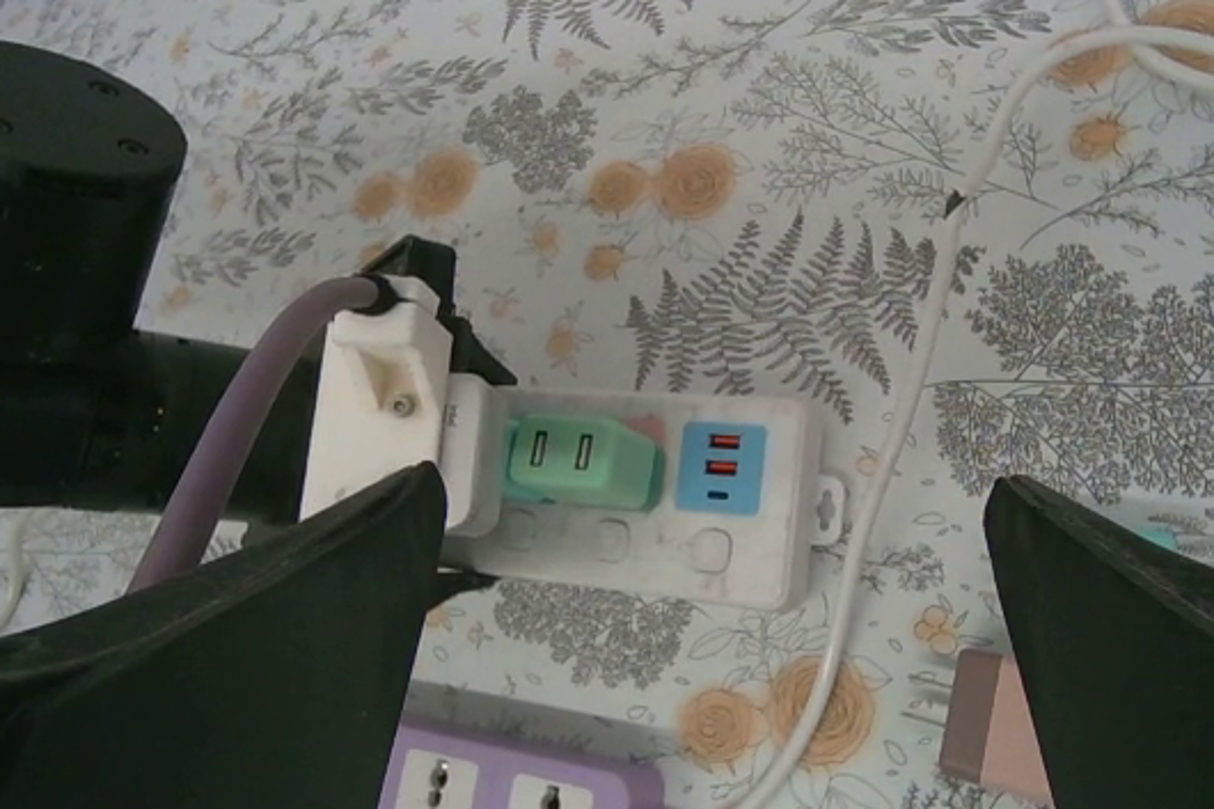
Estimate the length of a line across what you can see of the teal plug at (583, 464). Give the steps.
True size ≈ 3.2 cm
Endpoints: (579, 505), (588, 419)
Apparent size = √((588 − 579)² + (505 − 419)²) = 86 px
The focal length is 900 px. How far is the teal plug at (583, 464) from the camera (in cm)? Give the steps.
Depth = focal length × true size ÷ apparent size = 900 × 3.2 ÷ 86 = 33.5 cm
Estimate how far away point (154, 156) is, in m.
0.225
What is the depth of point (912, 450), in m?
0.352
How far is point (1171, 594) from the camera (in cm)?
9.2
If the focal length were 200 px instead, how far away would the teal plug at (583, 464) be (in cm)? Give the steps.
Depth = focal length × true size ÷ apparent size = 200 × 3.2 ÷ 86 = 7.4 cm
